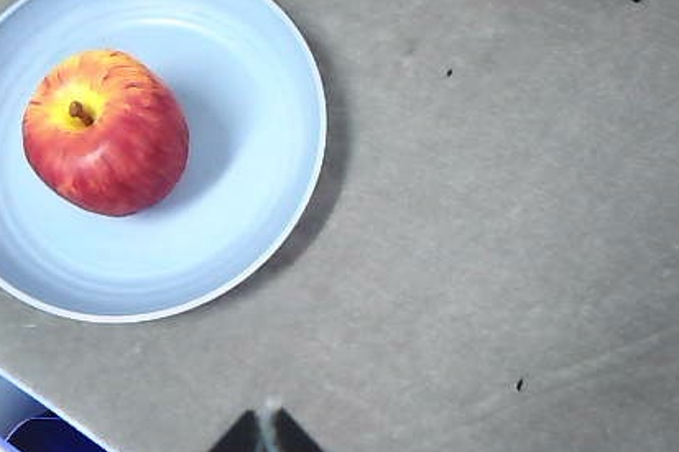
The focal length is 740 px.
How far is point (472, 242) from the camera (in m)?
0.363
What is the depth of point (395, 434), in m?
0.343
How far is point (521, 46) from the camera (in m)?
0.385
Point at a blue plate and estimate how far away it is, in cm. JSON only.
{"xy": [240, 173], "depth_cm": 37.7}
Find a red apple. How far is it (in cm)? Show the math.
Location: (104, 132)
Edge pixels: (41, 81), (173, 187)
Size in pixels = √((173 - 41)² + (187 - 81)²) = 169 px
Real size ≈ 7.5 cm
Depth = focal length × real size / size in pixels = 740 × 7.5 / 169 = 32.8 cm
